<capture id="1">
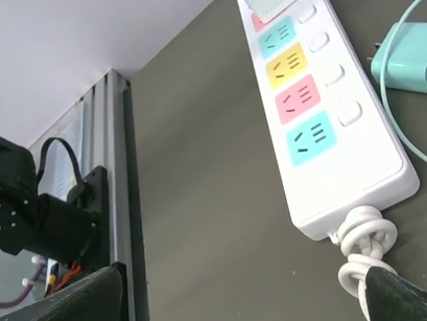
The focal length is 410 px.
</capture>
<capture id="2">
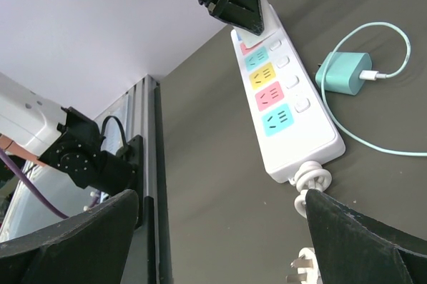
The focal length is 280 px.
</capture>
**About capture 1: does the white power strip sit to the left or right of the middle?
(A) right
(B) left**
A

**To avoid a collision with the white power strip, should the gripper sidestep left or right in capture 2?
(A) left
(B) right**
A

